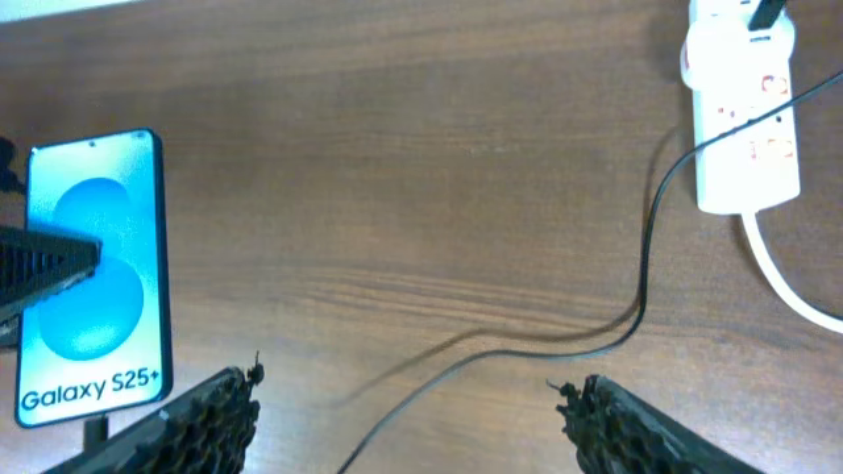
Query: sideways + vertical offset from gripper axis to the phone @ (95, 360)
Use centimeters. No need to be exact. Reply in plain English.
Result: Aligning the claw with the phone @ (95, 360) in the end effector's frame takes 17 centimeters to the left and 8 centimeters down.
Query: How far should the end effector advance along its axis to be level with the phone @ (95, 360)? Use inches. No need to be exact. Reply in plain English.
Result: Counting only the direction the gripper points, the phone @ (95, 360) is ahead of the jaw tips by 4 inches.
